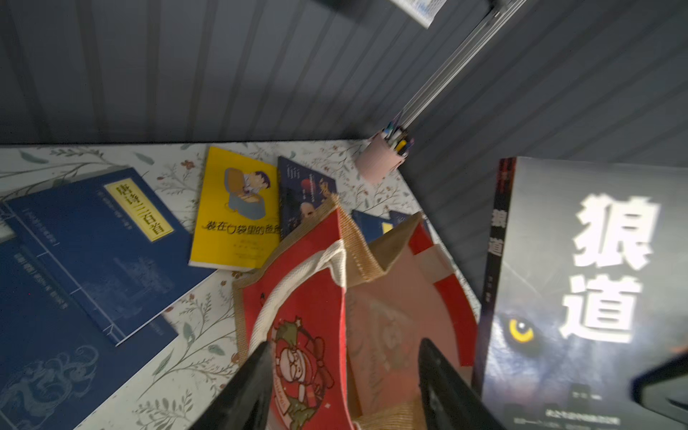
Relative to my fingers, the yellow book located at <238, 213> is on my left.
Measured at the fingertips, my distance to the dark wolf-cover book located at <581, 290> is 6 inches.
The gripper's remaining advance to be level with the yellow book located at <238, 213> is 12 inches.
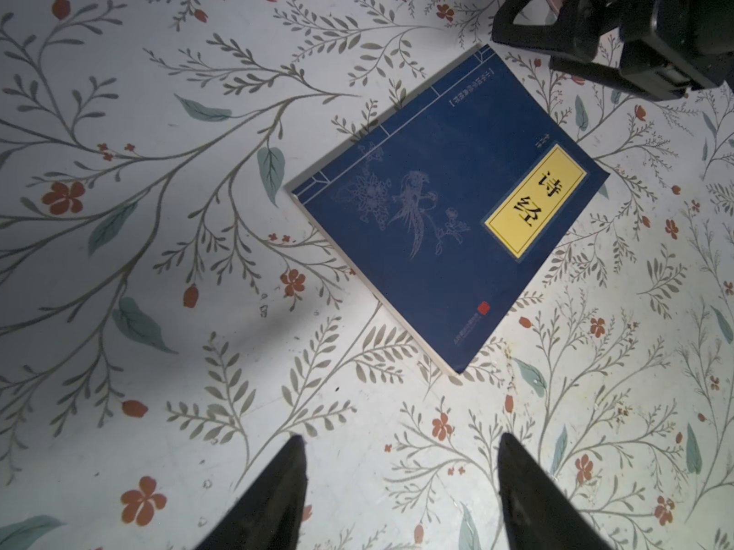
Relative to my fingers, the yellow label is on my right.
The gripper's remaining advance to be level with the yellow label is 6 inches.
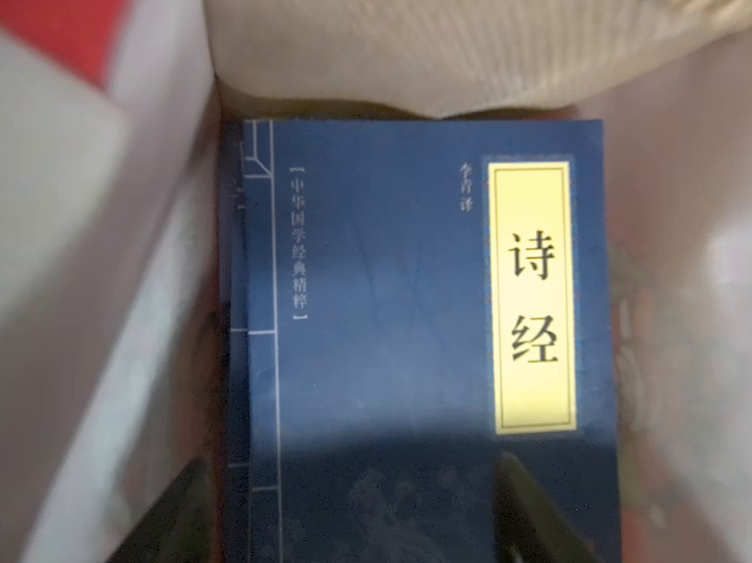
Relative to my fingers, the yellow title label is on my right.
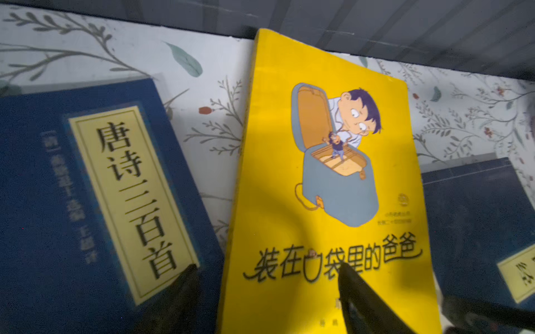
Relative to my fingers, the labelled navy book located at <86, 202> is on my left.
